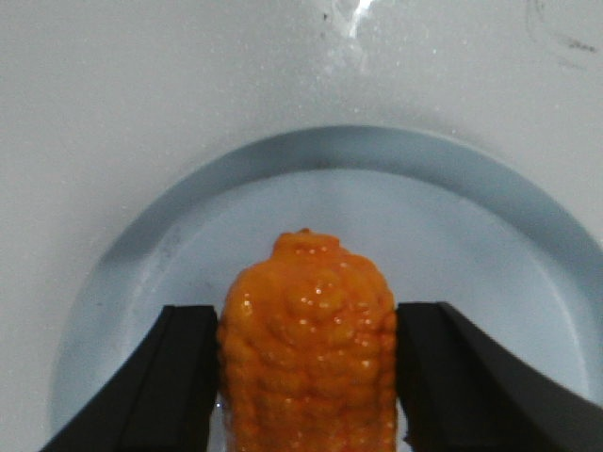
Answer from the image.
I'd like the distance from the camera to pixel (145,418). (Unit: millimetres) -> about 78 mm
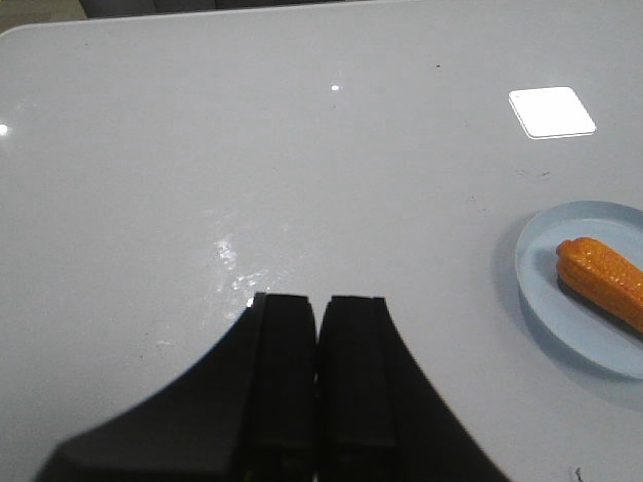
I'd like the distance from the camera to pixel (209,31). (Unit: millimetres) -> about 738 mm
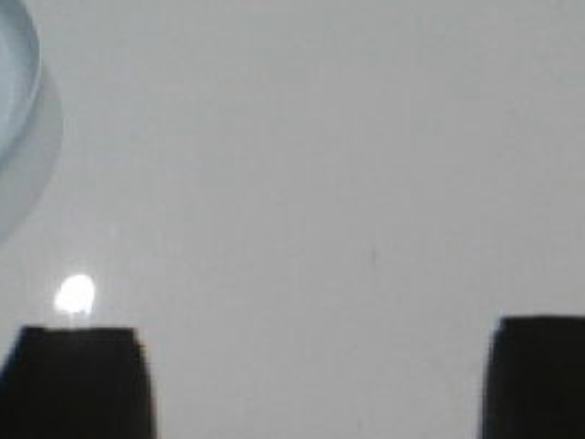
I'd like the distance from the camera to pixel (171,278). (Unit: millimetres) -> about 461 mm
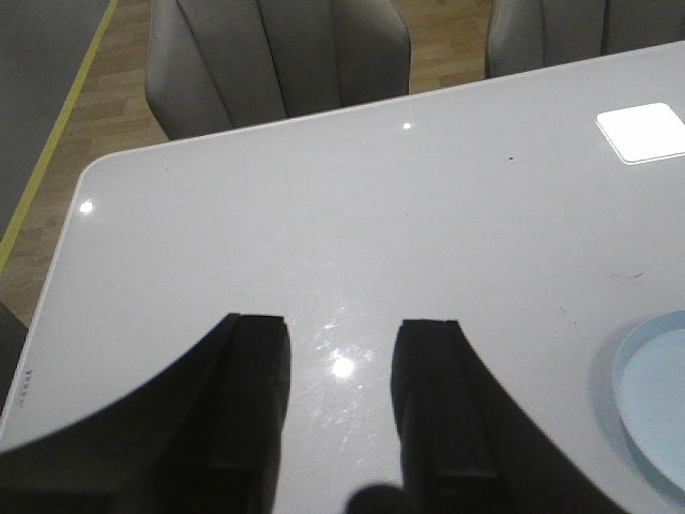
I'd like the distance from the camera to pixel (524,466). (Unit: millimetres) -> about 72 mm
